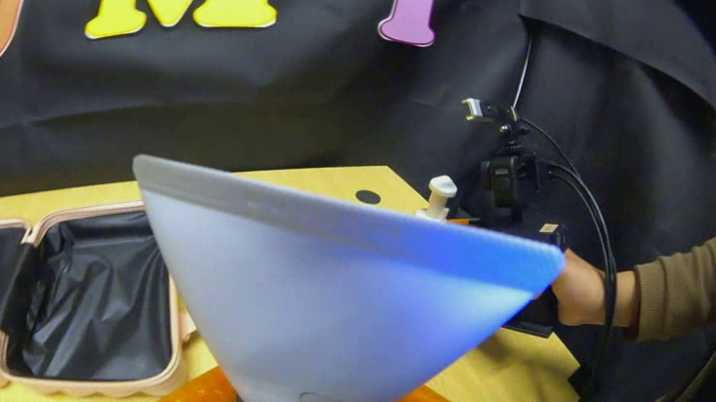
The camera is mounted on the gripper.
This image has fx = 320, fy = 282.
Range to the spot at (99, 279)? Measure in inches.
about 11.5 in
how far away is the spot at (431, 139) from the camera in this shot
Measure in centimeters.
about 78.9 cm
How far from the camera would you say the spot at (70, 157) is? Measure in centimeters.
about 40.1 cm
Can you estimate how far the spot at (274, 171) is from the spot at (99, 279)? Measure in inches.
about 17.2 in
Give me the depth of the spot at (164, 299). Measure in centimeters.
about 30.4 cm
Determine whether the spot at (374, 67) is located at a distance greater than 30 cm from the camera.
yes
